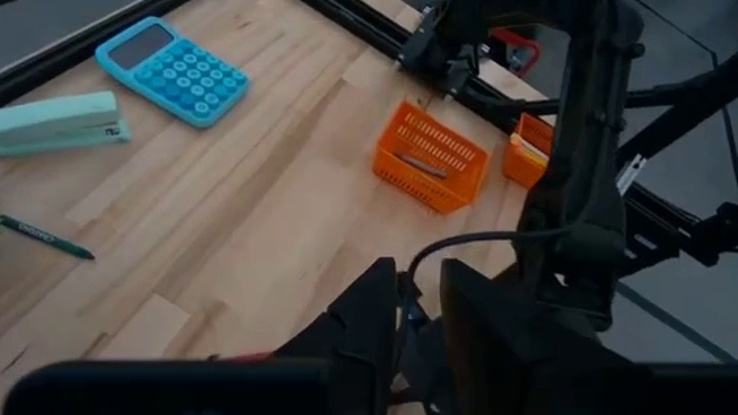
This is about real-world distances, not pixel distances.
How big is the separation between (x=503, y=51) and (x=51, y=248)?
7.859ft

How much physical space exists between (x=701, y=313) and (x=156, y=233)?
8.238ft

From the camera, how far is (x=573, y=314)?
0.317 m

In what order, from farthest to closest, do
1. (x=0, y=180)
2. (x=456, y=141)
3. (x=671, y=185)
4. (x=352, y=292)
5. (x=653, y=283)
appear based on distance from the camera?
(x=671, y=185) > (x=653, y=283) > (x=456, y=141) > (x=0, y=180) > (x=352, y=292)

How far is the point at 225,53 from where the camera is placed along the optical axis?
617mm

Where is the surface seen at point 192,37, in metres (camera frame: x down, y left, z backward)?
(-0.243, 0.251, -0.612)

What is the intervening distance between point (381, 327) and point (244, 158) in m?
0.500

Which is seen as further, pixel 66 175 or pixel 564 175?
pixel 66 175

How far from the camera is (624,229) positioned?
326 millimetres

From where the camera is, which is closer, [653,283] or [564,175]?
[564,175]

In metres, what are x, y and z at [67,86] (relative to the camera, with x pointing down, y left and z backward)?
(-0.141, 0.348, -0.500)

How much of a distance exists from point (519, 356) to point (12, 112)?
530mm

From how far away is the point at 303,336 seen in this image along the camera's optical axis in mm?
67

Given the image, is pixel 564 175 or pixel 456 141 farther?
pixel 456 141

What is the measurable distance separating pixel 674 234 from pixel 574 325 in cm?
61.1

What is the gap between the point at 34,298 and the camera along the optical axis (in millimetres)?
385

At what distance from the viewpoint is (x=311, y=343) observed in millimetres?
64

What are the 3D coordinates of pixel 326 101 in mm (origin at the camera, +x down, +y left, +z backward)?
(-158, 63, -641)

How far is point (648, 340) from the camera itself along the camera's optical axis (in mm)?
1810

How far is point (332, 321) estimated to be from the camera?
7.2 centimetres

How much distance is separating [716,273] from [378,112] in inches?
99.20

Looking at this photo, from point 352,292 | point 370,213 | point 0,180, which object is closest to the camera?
point 352,292

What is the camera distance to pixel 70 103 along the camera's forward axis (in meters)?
0.439
